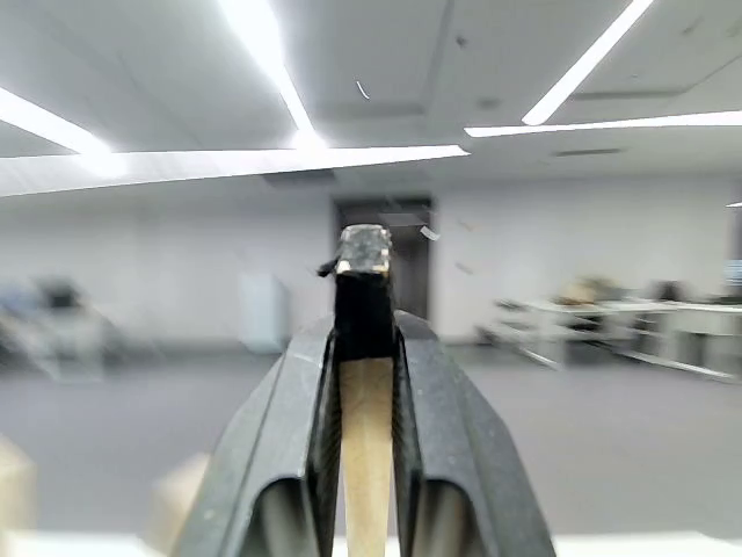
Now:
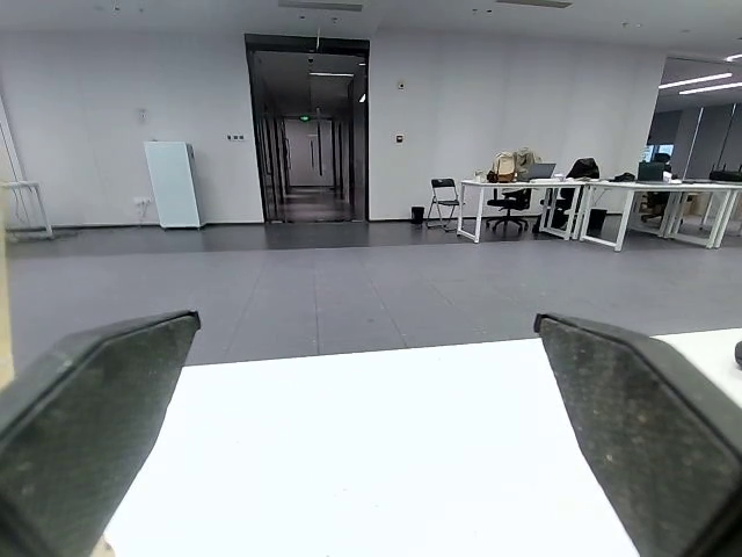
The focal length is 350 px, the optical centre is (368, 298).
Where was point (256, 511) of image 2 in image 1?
out of view
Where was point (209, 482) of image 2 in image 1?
out of view
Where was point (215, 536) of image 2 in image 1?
out of view
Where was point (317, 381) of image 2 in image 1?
out of view
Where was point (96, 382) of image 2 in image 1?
on the gripper
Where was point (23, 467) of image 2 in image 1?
on the gripper
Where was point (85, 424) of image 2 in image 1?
on the gripper
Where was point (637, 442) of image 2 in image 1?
on the gripper
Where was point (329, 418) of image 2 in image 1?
out of view
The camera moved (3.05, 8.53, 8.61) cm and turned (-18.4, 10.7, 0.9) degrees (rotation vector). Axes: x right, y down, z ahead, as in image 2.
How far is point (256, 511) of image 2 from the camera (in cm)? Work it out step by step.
Same point in image 1: out of view, so can't triangulate
Depth by eye ≈ 25.8 cm
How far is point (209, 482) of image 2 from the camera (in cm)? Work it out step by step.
Same point in image 1: out of view, so can't triangulate
Depth by eye ≈ 28.2 cm
